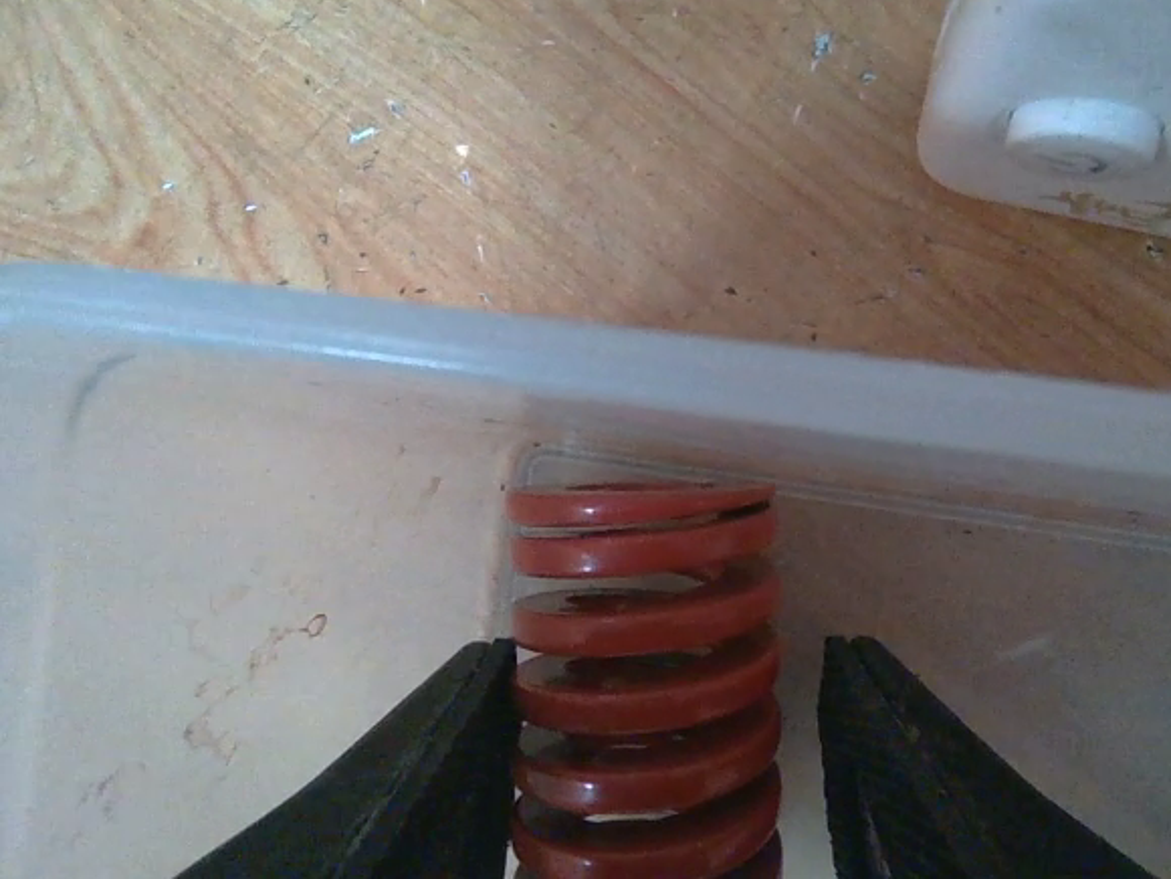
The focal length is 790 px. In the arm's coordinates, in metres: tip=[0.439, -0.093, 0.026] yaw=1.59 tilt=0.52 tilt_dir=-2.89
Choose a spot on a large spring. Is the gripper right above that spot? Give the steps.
Large spring: at (649, 778)
Spot straight below the gripper: (665, 680)
Offset right in the picture ≈ 0.001 m
Offset up in the picture ≈ -0.004 m
Picture right, in the arm's axes = (cos(yaw), sin(yaw)) = (cos(1.59), sin(1.59)) = (-0.019, 1.000)
Picture up, in the arm's axes = (-sin(yaw), cos(yaw)) = (-1.000, -0.019)
Move = offset right · picture right + offset up · picture up = 0.001 · (-0.019, 1.000) + (-0.004) · (-1.000, -0.019) = (0.004, 0.001) m
New position = tip + move = (0.439, -0.093) + (0.004, 0.001) = (0.443, -0.092) m
Distance to move = √(0.004² + 0.001²) = 0.004 m
Lined up (within 0.02 m)? 0.004 < 0.02, so yes
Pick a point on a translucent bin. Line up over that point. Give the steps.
Translucent bin: at (253, 479)
Spot straight below the gripper: (665, 680)
Offset right in the picture ≈ -0.064 m
Offset up in the picture ≈ 0.024 m
Picture right, in the arm's axes = (cos(yaw), sin(yaw)) = (cos(1.59), sin(1.59)) = (-0.019, 1.000)
Picture up, in the arm's axes = (-sin(yaw), cos(yaw)) = (-1.000, -0.019)
Move = offset right · picture right + offset up · picture up = -0.064 · (-0.019, 1.000) + 0.024 · (-1.000, -0.019) = (-0.023, -0.064) m
New position = tip + move = (0.439, -0.093) + (-0.023, -0.064) = (0.416, -0.157) m
Distance to move = √((-0.023)² + (-0.064)²) = 0.068 m
Lined up to begin with (within 0.02 m)? 0.068 ≥ 0.02, so no
